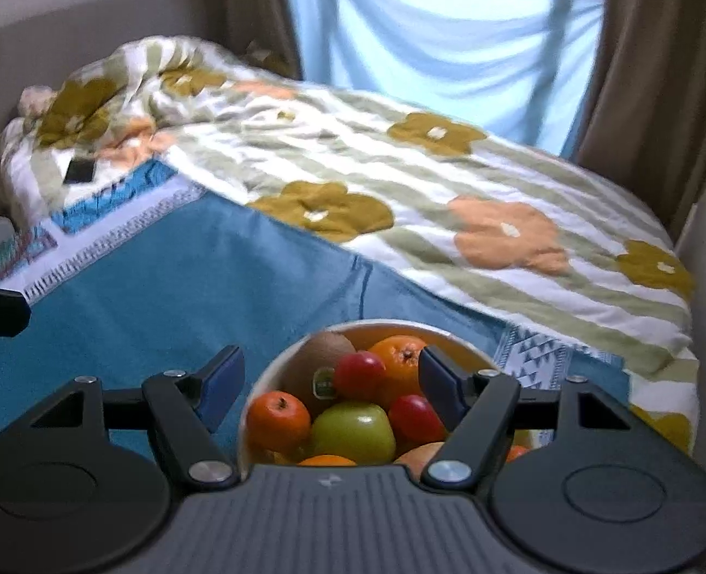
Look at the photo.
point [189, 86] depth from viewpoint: 1162 mm
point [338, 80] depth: 1610 mm
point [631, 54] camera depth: 883 mm
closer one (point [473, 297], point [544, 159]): point [473, 297]
